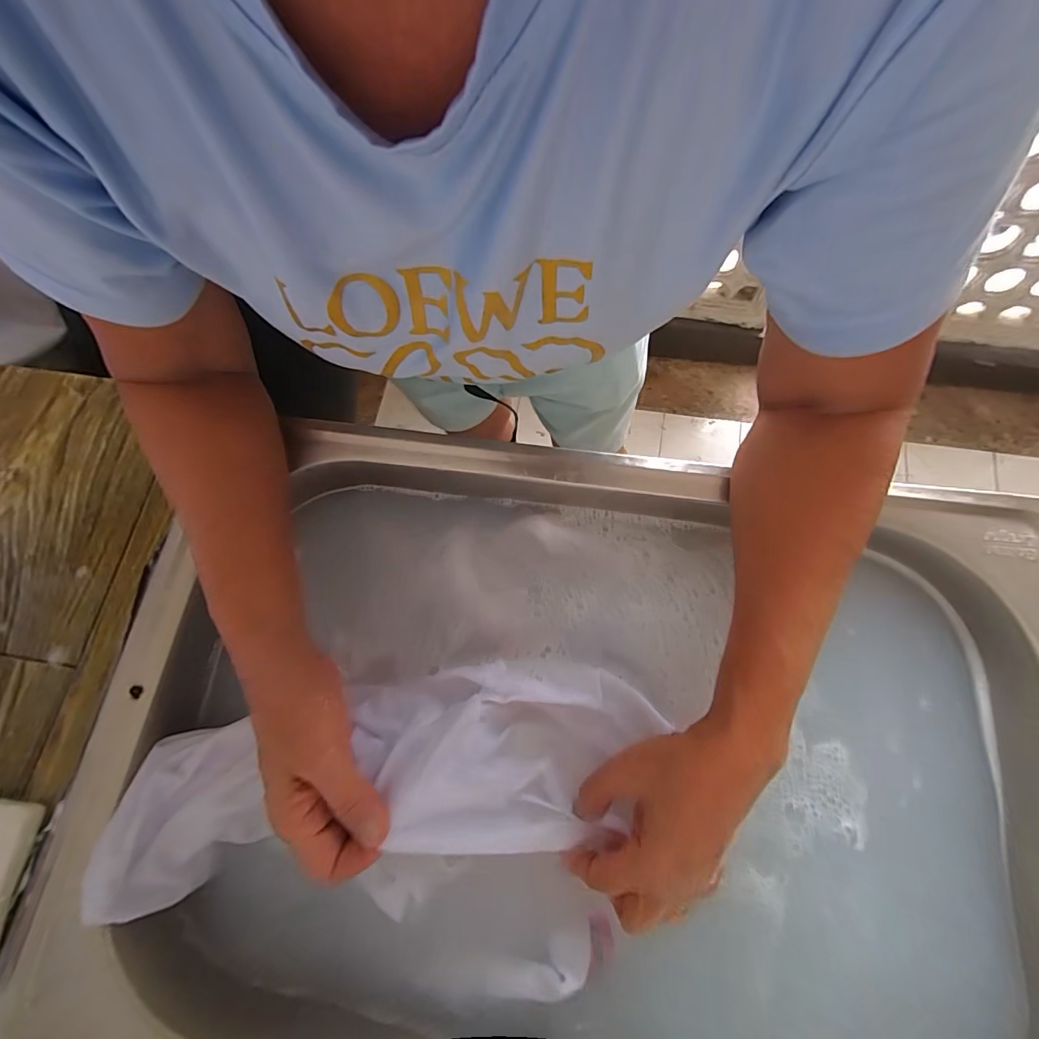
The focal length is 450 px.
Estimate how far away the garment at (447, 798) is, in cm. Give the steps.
Edge pixels: (104, 828), (613, 929)
Physical size ≈ 32.7 cm
Size in pixels = √((613 − 104)² + (929 − 828)²) = 519 px
Depth = focal length × physical size ÷ size in pixels = 450 × 32.7 ÷ 519 = 28.4 cm
